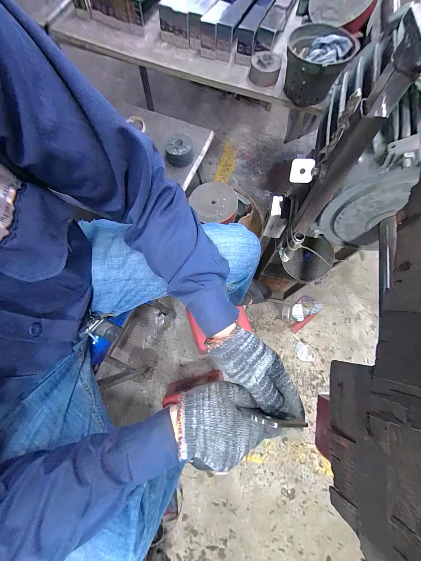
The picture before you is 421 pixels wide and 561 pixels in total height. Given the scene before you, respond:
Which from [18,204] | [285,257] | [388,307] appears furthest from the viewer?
[285,257]

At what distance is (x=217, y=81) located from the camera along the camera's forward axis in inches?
28.26

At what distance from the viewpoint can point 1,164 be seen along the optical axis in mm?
193

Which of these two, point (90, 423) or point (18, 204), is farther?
point (90, 423)

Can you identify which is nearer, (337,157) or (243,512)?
(337,157)

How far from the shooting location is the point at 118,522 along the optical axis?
0.878ft

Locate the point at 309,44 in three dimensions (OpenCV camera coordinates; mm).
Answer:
(298, -696, 656)

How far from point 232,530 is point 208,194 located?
1.392m

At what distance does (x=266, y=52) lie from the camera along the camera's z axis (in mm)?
702

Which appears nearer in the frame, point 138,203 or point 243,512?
point 138,203

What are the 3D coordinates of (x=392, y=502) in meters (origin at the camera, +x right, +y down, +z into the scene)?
(0.104, 0.128, 0.108)

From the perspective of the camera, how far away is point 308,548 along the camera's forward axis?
79.6 centimetres

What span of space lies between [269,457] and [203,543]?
0.426 meters

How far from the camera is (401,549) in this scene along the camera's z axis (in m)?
0.099

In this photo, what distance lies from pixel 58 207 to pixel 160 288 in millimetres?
199

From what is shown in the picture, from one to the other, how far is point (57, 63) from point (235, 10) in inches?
34.77

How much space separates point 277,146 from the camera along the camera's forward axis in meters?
1.446

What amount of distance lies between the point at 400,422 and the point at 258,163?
158.3 centimetres

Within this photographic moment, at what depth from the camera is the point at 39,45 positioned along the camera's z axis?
0.189 metres

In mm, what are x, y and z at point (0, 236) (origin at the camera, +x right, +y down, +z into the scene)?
(-197, -39, 200)

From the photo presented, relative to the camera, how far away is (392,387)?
12.3 cm

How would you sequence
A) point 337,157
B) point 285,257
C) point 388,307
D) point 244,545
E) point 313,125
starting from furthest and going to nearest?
1. point 313,125
2. point 244,545
3. point 285,257
4. point 337,157
5. point 388,307

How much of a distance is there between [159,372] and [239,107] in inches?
75.88
